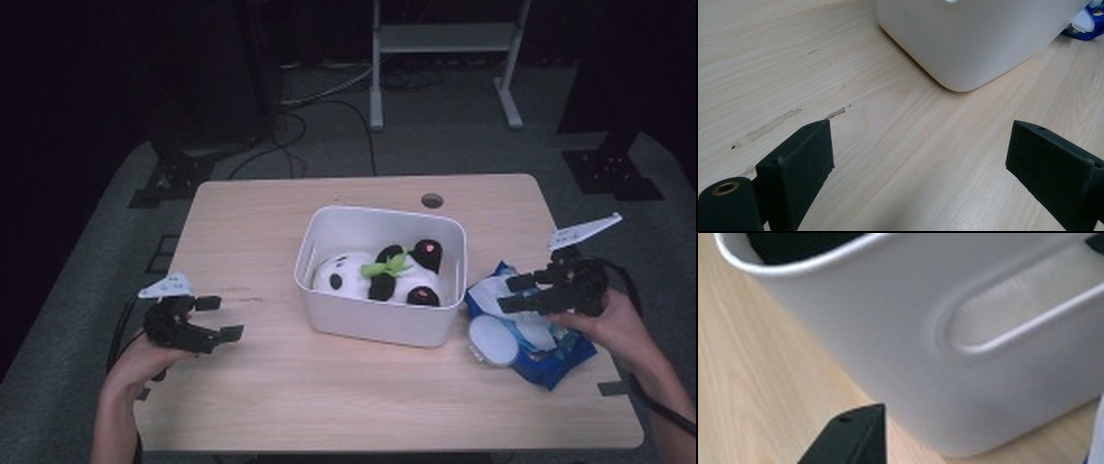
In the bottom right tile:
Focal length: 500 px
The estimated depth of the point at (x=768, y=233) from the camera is 0.171 meters.
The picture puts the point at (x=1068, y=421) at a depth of 0.236 meters.
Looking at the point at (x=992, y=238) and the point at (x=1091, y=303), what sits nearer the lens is the point at (x=992, y=238).
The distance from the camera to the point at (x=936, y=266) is 0.139 meters.
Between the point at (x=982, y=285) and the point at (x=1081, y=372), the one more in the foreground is the point at (x=982, y=285).
